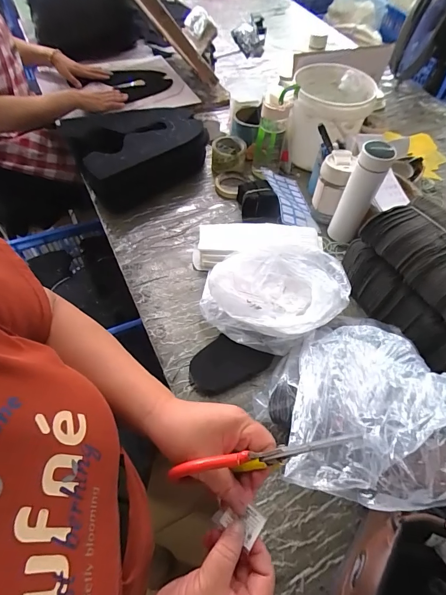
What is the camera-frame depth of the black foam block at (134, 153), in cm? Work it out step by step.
Opposite edges: (62, 135), (208, 135)
Actual size across the view ≈ 37.2 cm
Size in pixels = 208 − 62 = 146 px
Focal length ≈ 350 px
Distance from the camera = focal length × actual size / size in pixels = 350 × 37.2 / 146 = 89.2 cm
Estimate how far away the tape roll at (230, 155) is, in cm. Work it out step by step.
Opposite edges: (228, 135), (228, 172)
Actual size across the view ≈ 10.0 cm
Size in pixels = 172 − 135 = 37 px
Distance from the camera = focal length × actual size / size in pixels = 350 × 10.0 / 37 = 94.6 cm
